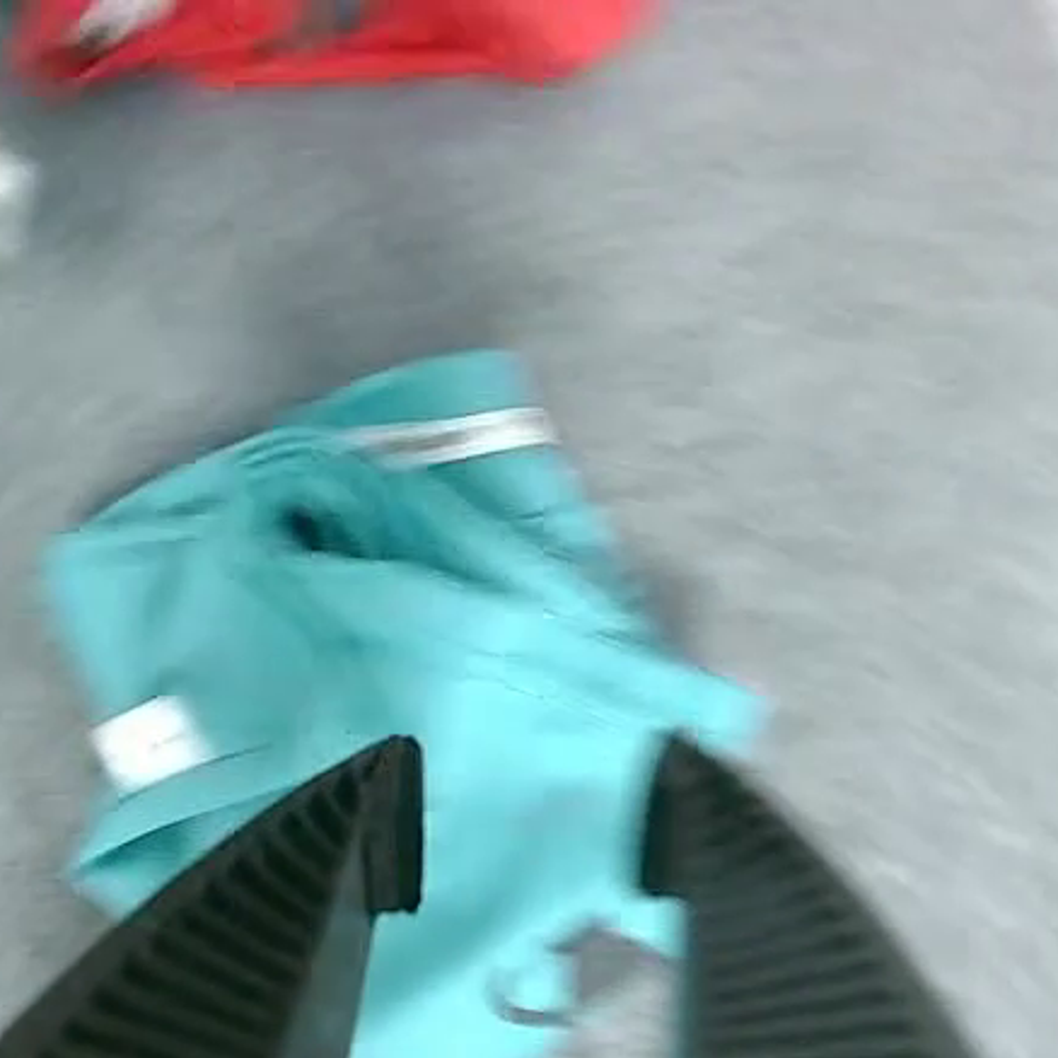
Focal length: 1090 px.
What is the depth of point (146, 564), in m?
0.265
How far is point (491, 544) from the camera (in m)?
0.261
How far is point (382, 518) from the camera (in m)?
0.263
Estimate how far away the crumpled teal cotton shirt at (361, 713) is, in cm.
27.7
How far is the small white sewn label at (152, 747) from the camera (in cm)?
26.2
